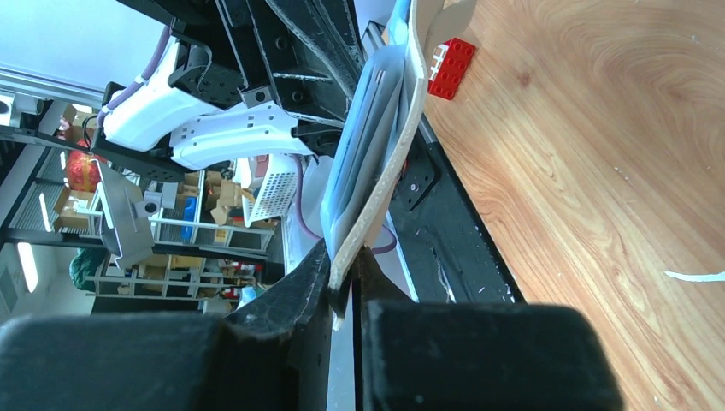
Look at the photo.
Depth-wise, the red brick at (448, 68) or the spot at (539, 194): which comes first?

spot at (539, 194)

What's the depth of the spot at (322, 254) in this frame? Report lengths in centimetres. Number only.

12.4

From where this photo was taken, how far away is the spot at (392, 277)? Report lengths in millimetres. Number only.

486

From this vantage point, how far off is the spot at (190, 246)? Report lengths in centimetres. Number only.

424.7

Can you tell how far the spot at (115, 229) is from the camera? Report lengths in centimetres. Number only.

65.0

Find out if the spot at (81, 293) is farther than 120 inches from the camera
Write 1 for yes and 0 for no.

1

